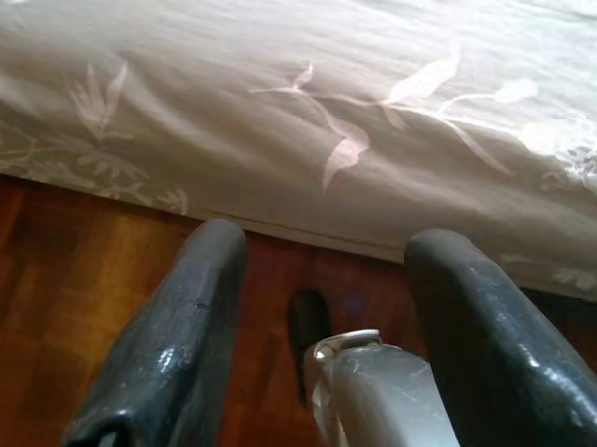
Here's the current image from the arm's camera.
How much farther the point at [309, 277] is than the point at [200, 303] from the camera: 24 inches.
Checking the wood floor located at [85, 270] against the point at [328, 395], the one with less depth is the point at [328, 395].
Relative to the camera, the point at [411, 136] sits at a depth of 10 inches.
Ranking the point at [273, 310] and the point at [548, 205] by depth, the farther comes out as the point at [273, 310].
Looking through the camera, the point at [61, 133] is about 13 inches away.
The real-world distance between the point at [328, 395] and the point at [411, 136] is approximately 8 inches.
